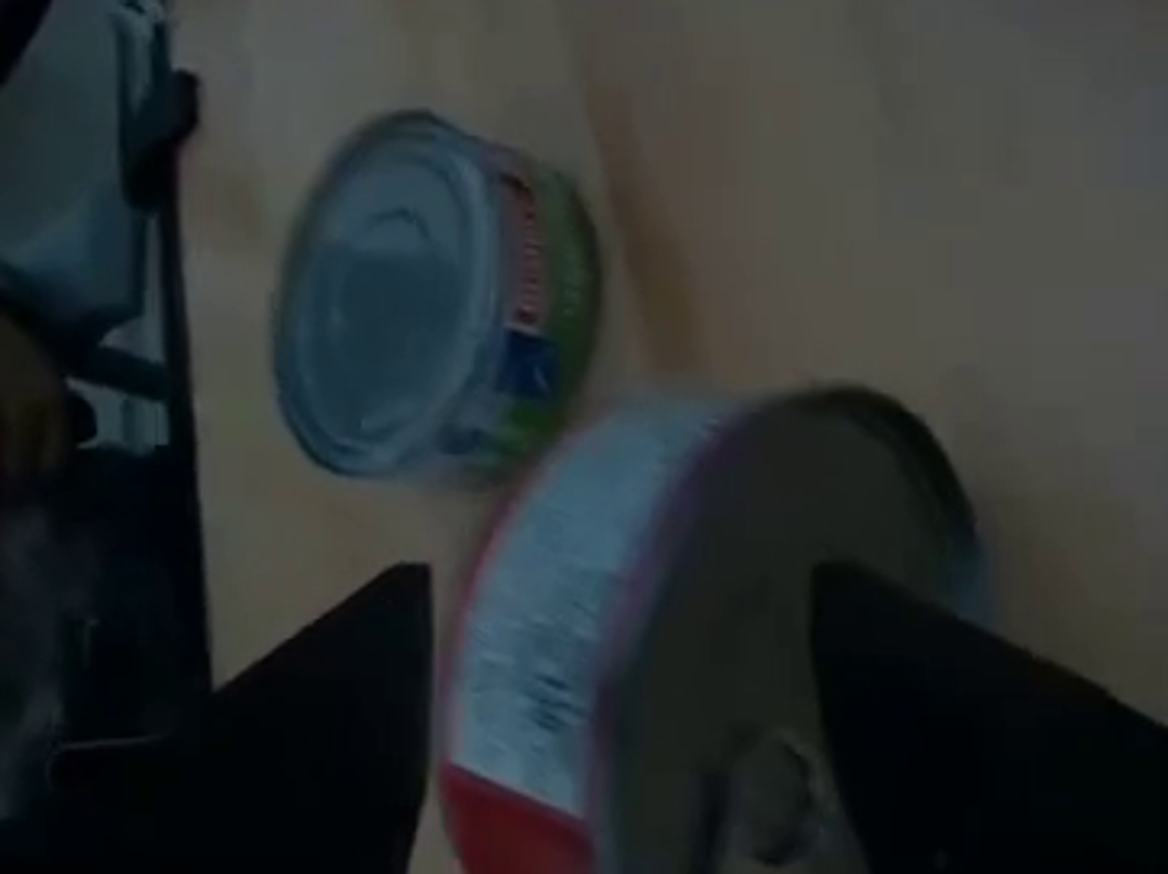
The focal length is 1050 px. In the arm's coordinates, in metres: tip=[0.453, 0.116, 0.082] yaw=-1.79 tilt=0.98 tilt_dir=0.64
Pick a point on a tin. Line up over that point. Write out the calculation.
Tin: pixel (695, 636)
Spot straight below the gripper: (637, 592)
Gap right in the image ≈ 0.001 m
Gap up in the image ≈ -0.005 m
Image right, in the arm's axes = (cos(yaw), sin(yaw)) = (cos(-1.79), sin(-1.79)) = (-0.217, -0.976)
Image up, in the arm's axes = (-sin(yaw), cos(yaw)) = (0.976, -0.217)
Move = gap right × image right + gap up × image up = 0.001 × (-0.217, -0.976) + (-0.005) × (0.976, -0.217) = (-0.005, 0.000) m
Goal = tip + move = (0.453, 0.116) + (-0.005, 0.000) = (0.448, 0.116) m
Length of the move = √((-0.005)² + 0.000²) = 0.005 m
Lined up already (within 0.02 m)? 0.005 < 0.02, so yes
